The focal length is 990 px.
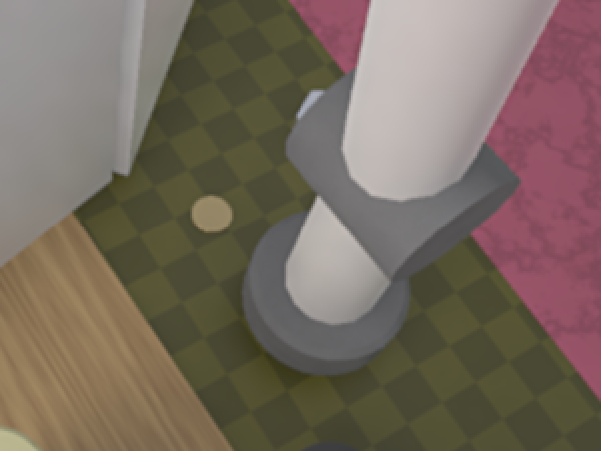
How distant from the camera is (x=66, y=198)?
553 mm

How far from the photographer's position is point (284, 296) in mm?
542

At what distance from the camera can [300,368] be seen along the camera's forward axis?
554mm

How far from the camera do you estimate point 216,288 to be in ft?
1.883

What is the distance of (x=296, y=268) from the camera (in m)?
0.520

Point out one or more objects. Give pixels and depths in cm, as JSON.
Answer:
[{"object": "coin", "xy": [210, 214], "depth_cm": 59.1}]

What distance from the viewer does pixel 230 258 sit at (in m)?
0.584

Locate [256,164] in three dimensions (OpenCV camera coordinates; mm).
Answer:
(-28, -37, 615)

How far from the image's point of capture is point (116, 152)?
56.7 cm

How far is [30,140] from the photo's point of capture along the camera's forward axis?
46.4 cm
